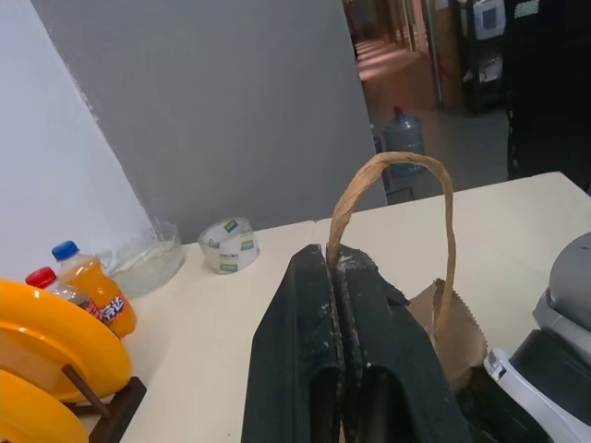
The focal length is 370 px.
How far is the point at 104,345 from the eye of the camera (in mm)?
325

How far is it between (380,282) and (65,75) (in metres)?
0.797

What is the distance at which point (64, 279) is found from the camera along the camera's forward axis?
0.445 metres

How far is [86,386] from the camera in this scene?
0.337 m

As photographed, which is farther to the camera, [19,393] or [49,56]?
[49,56]

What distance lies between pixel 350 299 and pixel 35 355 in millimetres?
358

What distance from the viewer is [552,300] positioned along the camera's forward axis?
0.608 ft

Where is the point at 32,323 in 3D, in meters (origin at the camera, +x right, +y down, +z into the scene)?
(-0.215, 0.083, 0.296)

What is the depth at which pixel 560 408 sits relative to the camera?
15.9 cm

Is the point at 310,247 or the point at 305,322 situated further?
the point at 310,247

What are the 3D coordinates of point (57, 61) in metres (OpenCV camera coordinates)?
(-0.433, -0.297, 0.659)

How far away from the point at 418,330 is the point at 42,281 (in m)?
0.447

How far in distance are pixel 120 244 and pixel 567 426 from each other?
735 mm

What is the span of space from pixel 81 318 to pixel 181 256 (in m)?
0.354

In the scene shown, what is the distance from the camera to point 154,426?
0.361m

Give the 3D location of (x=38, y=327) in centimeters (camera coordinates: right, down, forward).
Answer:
(-21.2, 8.7, 29.8)

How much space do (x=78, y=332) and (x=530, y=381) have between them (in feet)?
1.075

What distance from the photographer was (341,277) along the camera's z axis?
0.074m

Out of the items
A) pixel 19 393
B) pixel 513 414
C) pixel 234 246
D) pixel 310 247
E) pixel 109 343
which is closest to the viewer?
pixel 310 247

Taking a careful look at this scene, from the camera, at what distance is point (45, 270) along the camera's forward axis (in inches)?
15.86

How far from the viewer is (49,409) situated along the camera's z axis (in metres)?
0.263

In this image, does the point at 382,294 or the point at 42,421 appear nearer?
the point at 382,294

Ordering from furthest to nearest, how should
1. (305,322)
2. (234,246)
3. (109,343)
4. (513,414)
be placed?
1. (234,246)
2. (109,343)
3. (513,414)
4. (305,322)
